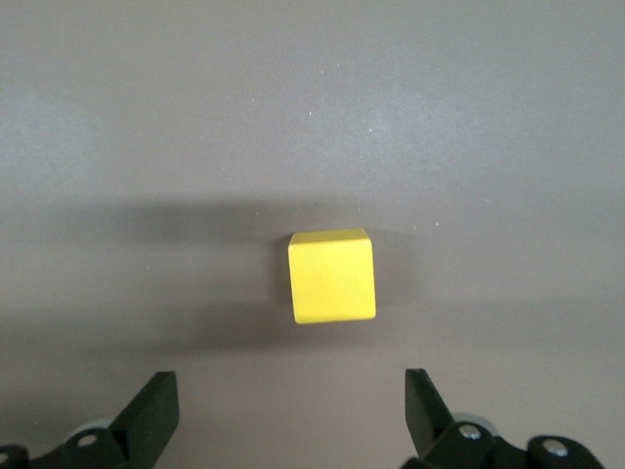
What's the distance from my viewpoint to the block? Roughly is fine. Seen from the camera, the block lies at a depth of 9 inches.
